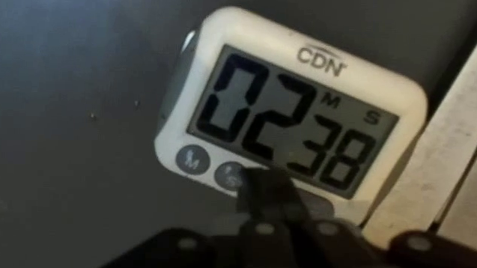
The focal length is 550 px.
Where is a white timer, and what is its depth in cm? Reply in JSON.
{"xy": [278, 103], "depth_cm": 18.5}
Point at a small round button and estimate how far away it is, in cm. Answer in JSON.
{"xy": [192, 156], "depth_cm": 19.2}
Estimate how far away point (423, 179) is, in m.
0.203
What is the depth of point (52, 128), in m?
0.227
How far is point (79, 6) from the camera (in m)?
0.210
